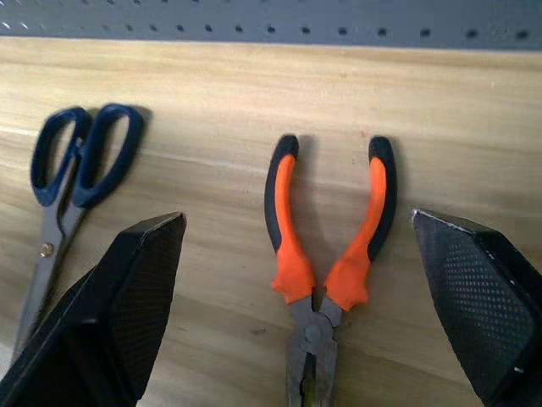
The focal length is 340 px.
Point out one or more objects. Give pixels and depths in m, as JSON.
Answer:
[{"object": "orange-and-black pliers", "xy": [348, 277], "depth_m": 0.149}]

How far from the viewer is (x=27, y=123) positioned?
271mm

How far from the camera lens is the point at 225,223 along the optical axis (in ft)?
0.636

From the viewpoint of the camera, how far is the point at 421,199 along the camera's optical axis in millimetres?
170

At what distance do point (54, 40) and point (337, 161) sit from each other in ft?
0.949

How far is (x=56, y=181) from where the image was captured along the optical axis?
0.740ft

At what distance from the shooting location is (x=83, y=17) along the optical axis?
10.58 inches

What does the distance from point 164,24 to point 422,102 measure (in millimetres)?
191

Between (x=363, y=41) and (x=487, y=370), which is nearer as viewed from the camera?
(x=487, y=370)

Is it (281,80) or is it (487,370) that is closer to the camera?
(487,370)

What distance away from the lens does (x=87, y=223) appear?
0.715 ft

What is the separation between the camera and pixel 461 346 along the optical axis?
0.075 metres

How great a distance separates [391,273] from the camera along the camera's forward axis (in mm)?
160

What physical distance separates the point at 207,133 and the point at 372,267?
132 mm

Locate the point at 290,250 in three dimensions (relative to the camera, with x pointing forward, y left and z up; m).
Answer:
(0.160, -0.011, -0.023)

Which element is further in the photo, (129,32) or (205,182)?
(129,32)

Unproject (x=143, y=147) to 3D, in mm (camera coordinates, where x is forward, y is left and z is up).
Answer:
(229, 86, 38)

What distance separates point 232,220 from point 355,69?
0.400 feet
